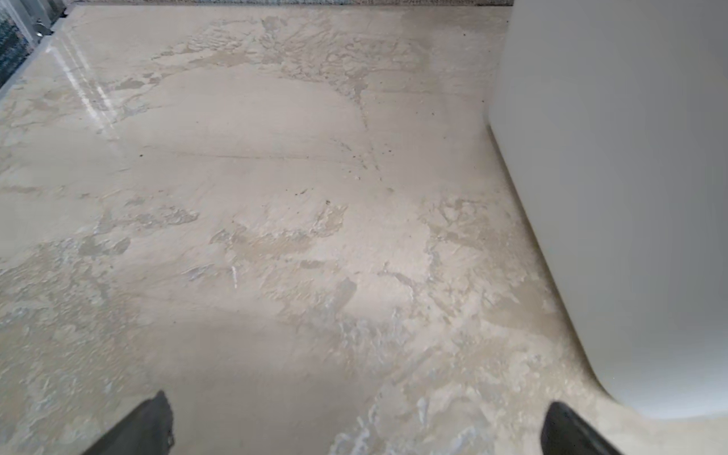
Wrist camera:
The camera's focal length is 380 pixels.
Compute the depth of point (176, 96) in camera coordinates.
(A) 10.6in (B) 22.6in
A
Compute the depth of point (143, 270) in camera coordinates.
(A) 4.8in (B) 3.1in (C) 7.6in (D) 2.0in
C
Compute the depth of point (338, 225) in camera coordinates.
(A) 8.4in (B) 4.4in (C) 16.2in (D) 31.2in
A
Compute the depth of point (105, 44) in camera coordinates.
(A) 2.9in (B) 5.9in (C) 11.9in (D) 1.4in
C
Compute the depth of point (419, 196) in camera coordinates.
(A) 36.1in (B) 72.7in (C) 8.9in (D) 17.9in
C
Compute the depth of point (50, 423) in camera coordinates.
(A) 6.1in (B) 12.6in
A
